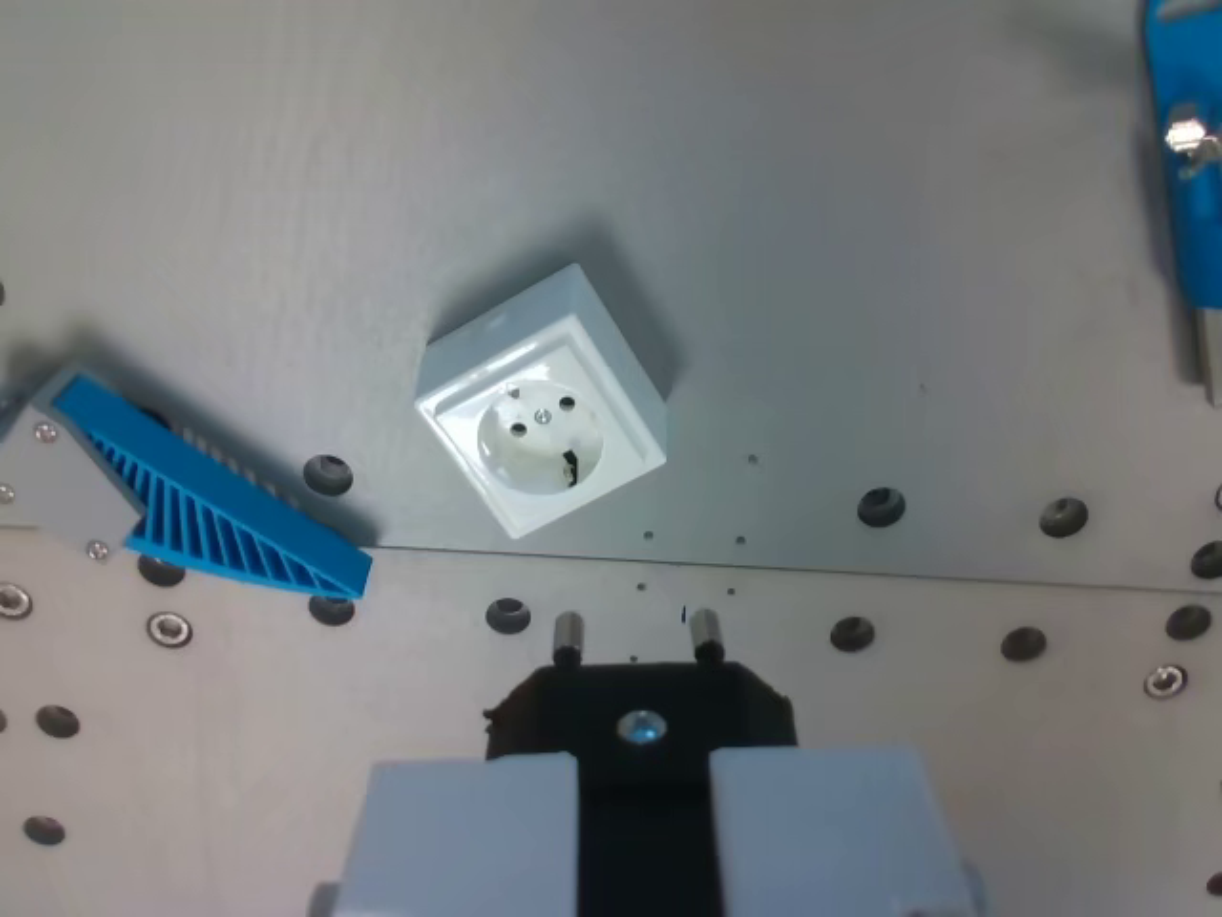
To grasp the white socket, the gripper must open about 7.0 cm.
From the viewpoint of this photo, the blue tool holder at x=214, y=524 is 41.0 cm away.
